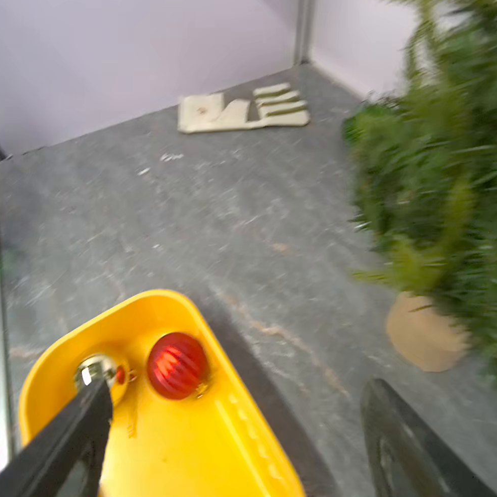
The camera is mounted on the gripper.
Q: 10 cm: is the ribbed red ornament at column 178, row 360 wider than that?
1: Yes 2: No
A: 2
